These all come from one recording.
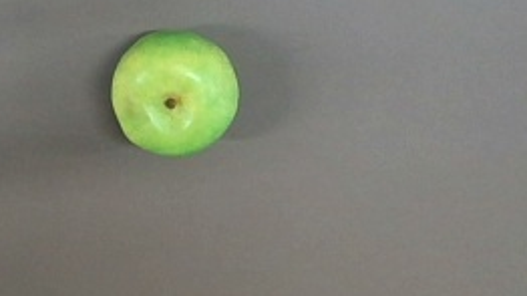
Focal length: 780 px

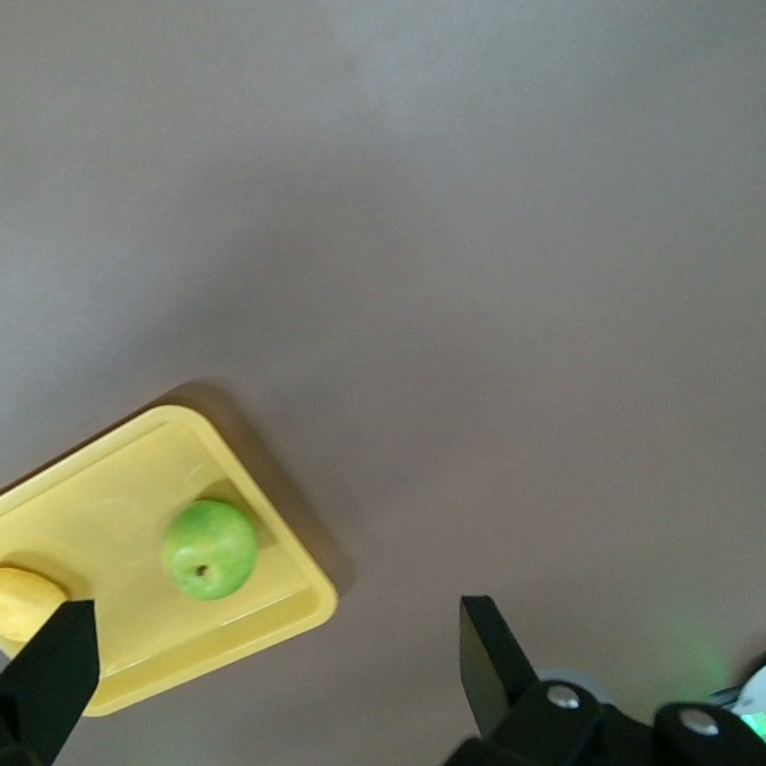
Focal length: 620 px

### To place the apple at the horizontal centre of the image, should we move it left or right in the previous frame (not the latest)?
right

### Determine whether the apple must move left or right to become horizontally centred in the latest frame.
right

